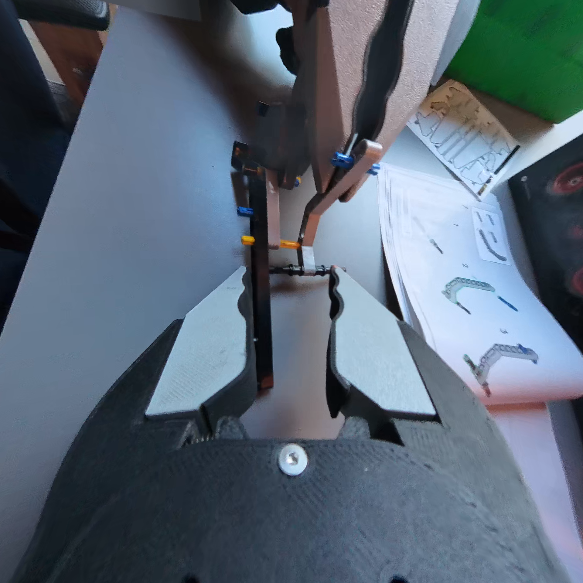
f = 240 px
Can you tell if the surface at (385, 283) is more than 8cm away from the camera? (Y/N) Y
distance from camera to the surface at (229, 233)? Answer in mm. 159mm
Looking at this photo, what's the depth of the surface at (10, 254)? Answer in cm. 16.7cm
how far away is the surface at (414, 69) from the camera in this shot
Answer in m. 0.112m
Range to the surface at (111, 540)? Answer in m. 0.040m
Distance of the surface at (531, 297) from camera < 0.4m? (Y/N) Y
